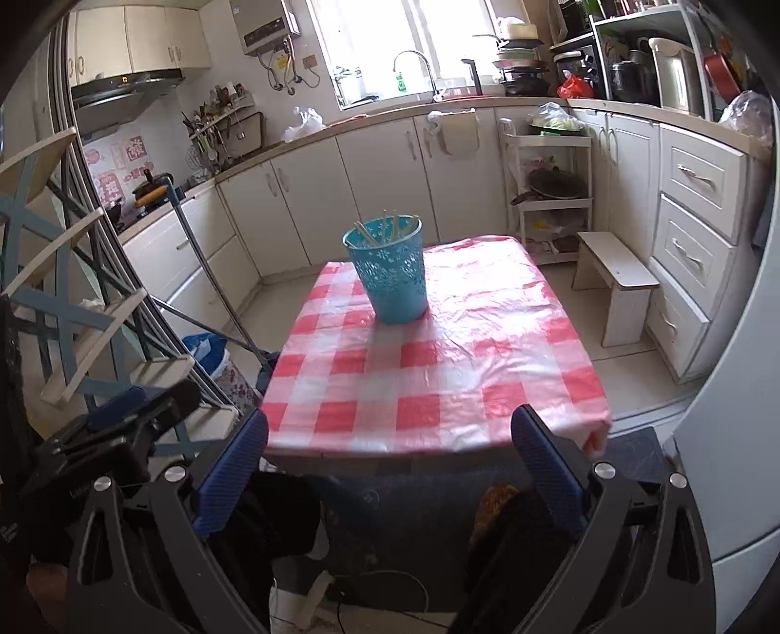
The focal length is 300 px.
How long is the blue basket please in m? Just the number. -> 0.197
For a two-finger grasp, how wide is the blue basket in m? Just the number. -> 0.113
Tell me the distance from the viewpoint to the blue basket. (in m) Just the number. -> 0.460
